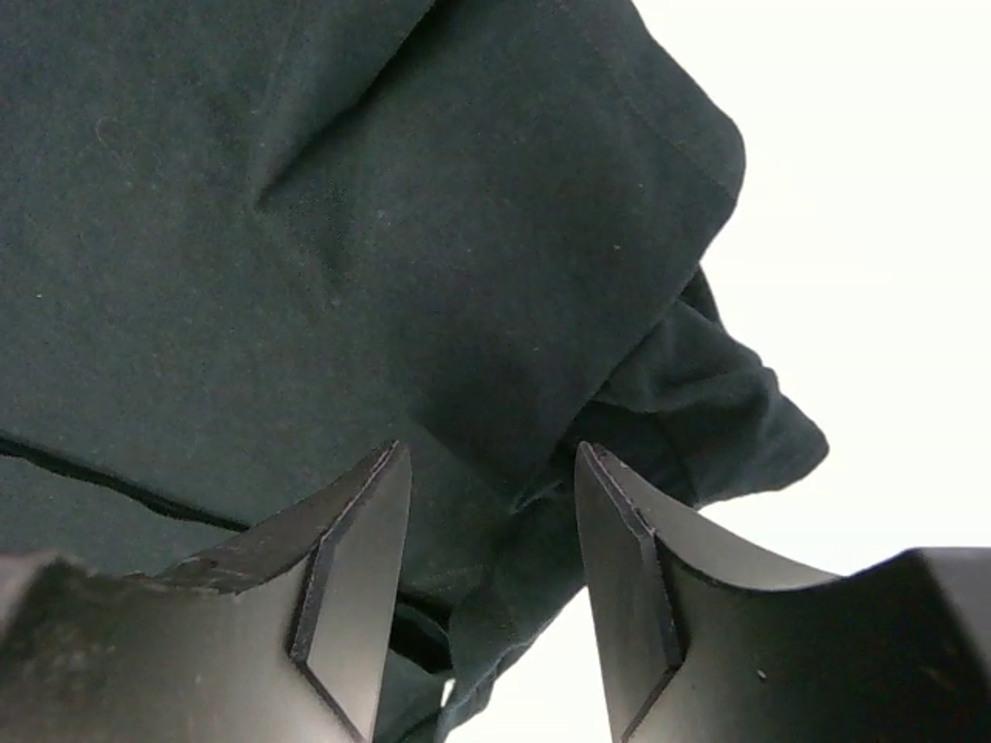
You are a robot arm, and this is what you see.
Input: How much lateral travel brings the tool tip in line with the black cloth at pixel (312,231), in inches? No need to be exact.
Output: Left: 2 in.
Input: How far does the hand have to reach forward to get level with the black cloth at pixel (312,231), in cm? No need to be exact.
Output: 4 cm.
